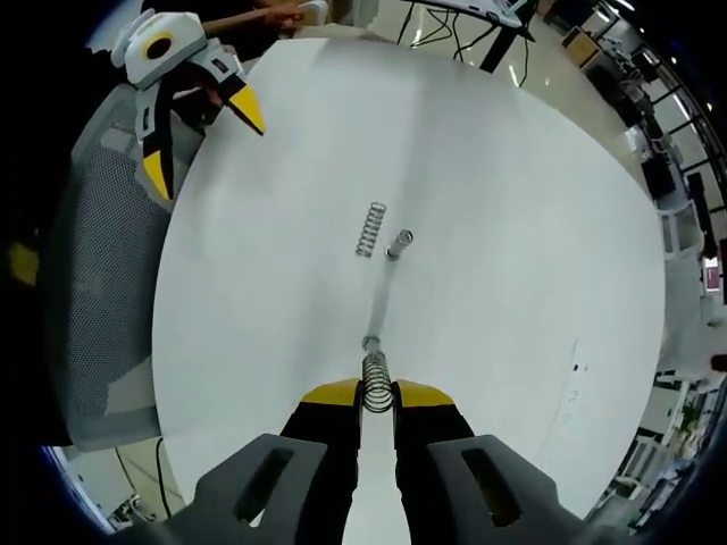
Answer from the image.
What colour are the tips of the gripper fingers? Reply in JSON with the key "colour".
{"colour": "yellow"}
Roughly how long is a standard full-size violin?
A full-size violin is about 60 centimetres long.
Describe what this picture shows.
A gripper holds a metal coil over a table where another coil lies near an upright post, while a second gripper is visible at the upper left.
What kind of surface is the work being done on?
The work is being done on a smooth white tabletop.
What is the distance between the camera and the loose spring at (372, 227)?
It's roughly 23.1 centimeters from the lens.
